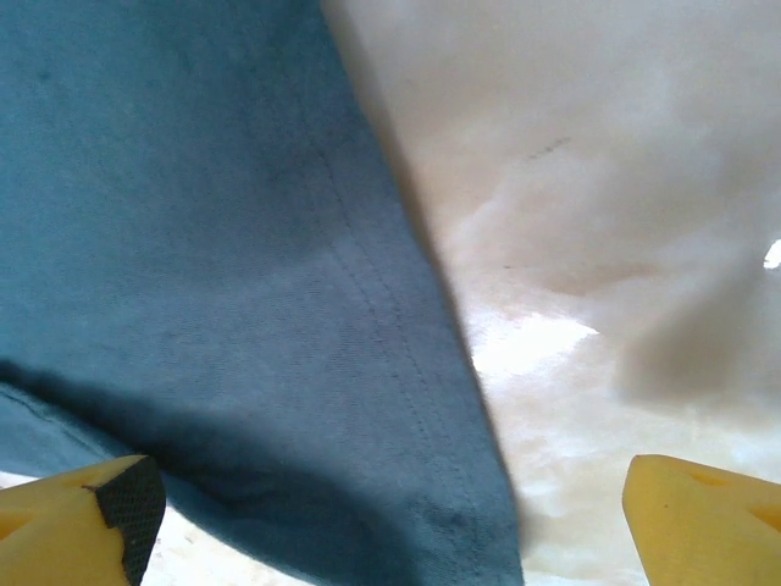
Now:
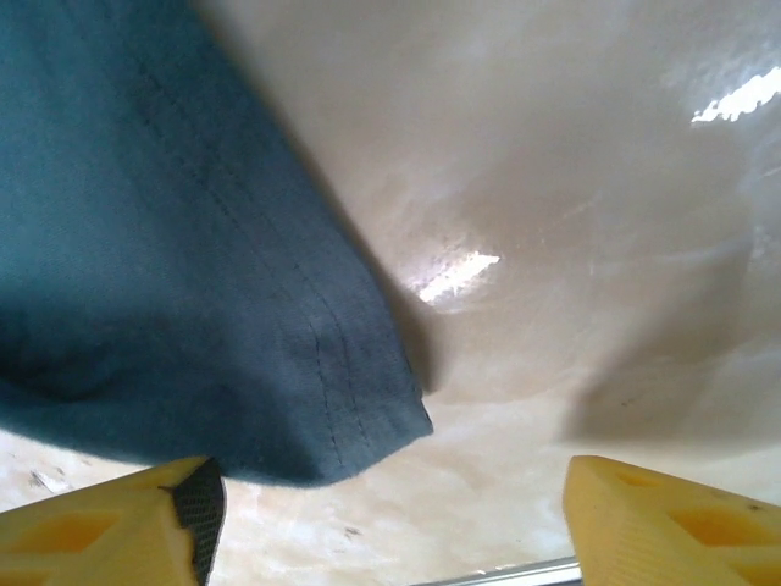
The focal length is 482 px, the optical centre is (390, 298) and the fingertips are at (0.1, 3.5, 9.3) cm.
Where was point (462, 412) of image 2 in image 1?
[540, 577]
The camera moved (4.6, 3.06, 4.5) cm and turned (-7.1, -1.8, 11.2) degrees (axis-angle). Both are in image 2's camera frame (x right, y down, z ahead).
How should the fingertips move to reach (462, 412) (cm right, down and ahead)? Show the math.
Same point in image 1: (540, 577)
Lens distortion: small
Corrected for the turn = (540, 577) rotated by (7.1, 1.8, -11.2) degrees = (591, 472)
Parallax in x = 591 - 462 = 129 px
Pixels from centre = 591 - 390 = 201 px
Depth = (focal length * move right - pixels from centre * move ahead) / parallax = (482 * 4.6 - 201 * 4.5) / 129 = (2217.2 - 904.5) / 129 = 1312.7 / 129 = 10.2 cm
Right of the camera = (x - centre x) * depth / focal length = (462 - 390) * 10.2 / 482 = 1.5 cm
Down from the camera = (y - centre y) * depth / focal length = (412 - 298) * 10.2 / 482 = 2.4 cm
From the fingertips = (right, down, depth) - fingertips = (1.5, 2.4, 10.2) - (0.1, 3.5, 9.3) = (1.4, -1.1, 0.9) cm
Between the fingers? maybe
